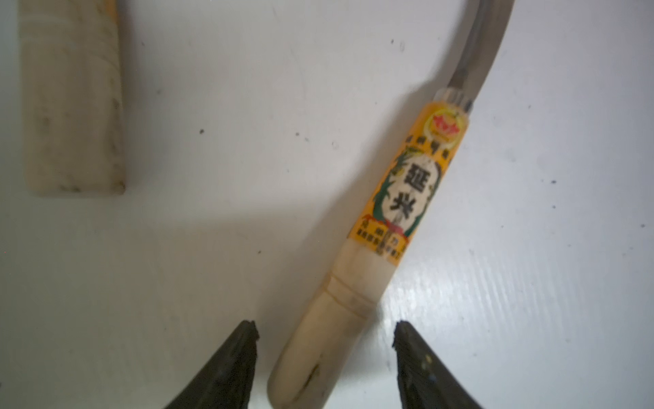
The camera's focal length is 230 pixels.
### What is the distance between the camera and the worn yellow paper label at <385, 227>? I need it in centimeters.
8.9 cm

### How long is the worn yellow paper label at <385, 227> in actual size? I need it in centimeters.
6.4 cm

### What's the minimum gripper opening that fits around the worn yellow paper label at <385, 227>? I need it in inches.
0.8 in

